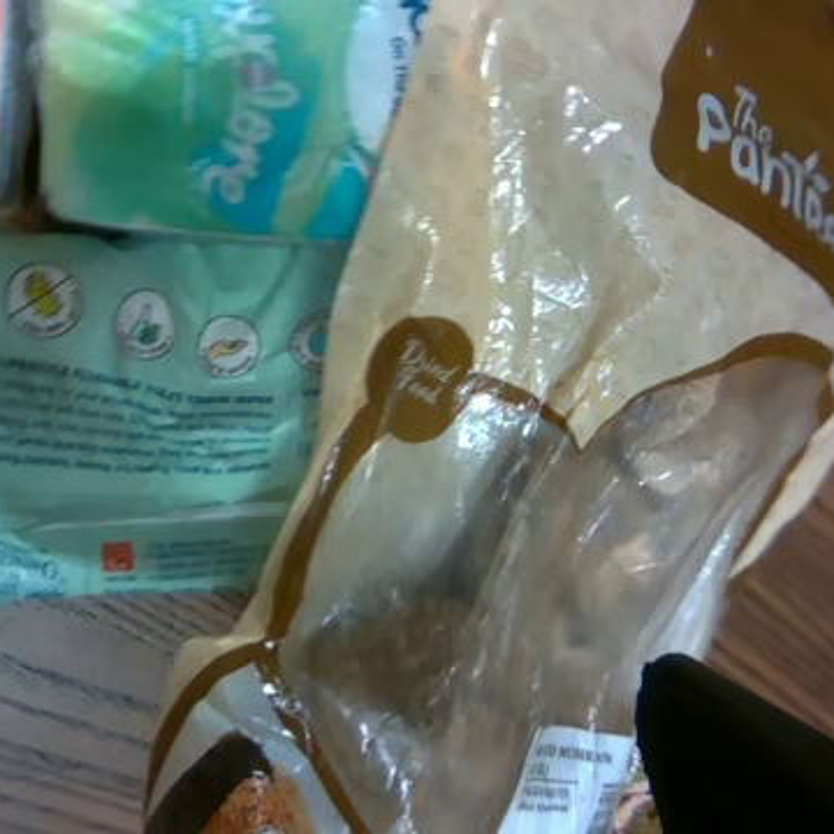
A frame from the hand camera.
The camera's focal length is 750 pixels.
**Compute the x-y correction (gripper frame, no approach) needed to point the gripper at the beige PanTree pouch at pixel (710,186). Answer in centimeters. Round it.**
Aligning the claw with the beige PanTree pouch at pixel (710,186) in the tool frame takes 7 cm to the right and 5 cm up.

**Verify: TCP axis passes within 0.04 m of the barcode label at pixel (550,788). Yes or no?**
No

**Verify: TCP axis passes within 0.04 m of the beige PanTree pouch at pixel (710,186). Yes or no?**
No

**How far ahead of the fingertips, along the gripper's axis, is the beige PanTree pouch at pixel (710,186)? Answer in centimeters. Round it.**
The beige PanTree pouch at pixel (710,186) is 7 cm ahead.

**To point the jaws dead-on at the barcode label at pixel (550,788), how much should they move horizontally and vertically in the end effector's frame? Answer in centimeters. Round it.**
Aligning the claw with the barcode label at pixel (550,788) in the gripper's own frame takes 5 cm to the right and 6 cm down.

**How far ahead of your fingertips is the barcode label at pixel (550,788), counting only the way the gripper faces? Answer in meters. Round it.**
Close to 0.03 m.

